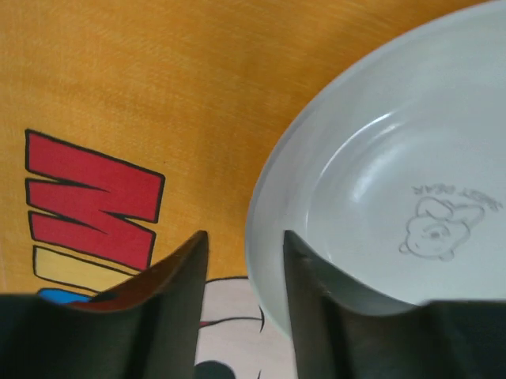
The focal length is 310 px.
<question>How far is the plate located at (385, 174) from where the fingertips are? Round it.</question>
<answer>7 cm</answer>
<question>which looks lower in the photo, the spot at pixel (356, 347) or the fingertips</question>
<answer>the spot at pixel (356, 347)</answer>
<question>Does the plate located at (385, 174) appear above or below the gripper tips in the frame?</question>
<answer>above</answer>
